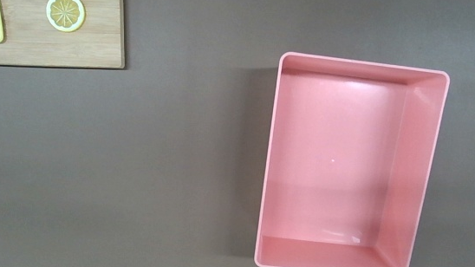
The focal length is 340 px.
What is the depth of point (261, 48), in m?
0.553
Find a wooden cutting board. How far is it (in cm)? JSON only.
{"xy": [63, 45], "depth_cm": 54.0}
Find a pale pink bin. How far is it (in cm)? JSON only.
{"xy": [348, 162], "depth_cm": 58.5}
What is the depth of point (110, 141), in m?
0.581
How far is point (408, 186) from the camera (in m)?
0.533
